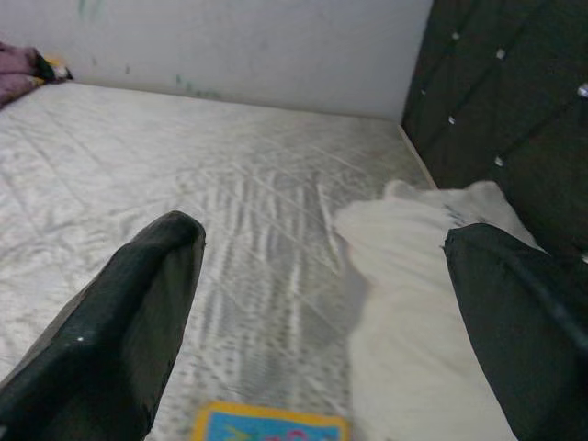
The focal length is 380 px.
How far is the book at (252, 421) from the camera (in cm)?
48.6
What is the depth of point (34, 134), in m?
1.043
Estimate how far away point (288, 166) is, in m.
1.036
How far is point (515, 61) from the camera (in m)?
0.722
